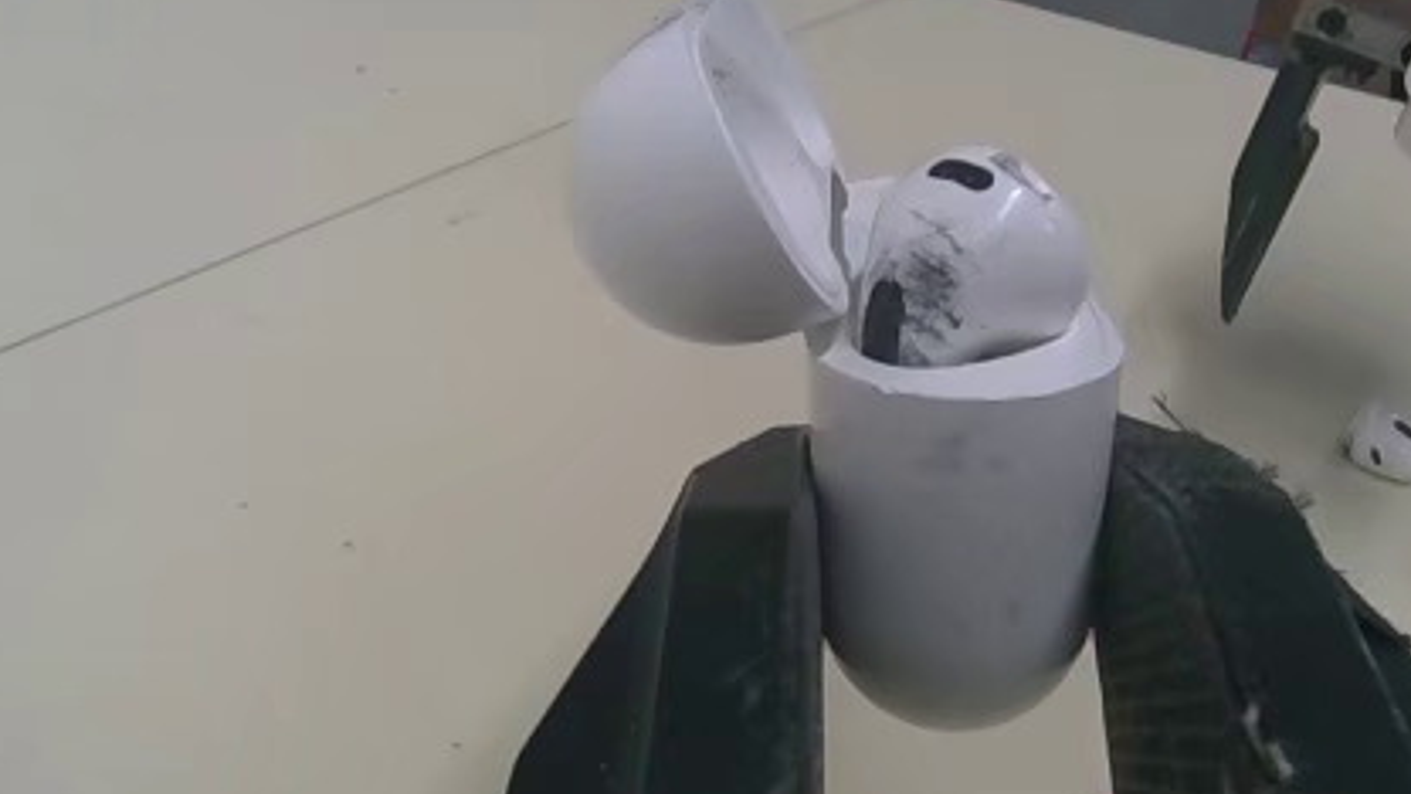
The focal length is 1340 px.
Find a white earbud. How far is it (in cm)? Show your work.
Pixel: (975, 273)
Endpoints: (866, 256), (1087, 256)
Span in the image = 1087 − 866 = 221 px
Actual span ≈ 1.3 cm
Depth = focal length × actual span ÷ span in the image = 1340 × 1.3 ÷ 221 = 7.9 cm
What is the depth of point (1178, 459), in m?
0.084
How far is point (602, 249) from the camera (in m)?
0.080
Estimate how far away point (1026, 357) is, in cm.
7.9
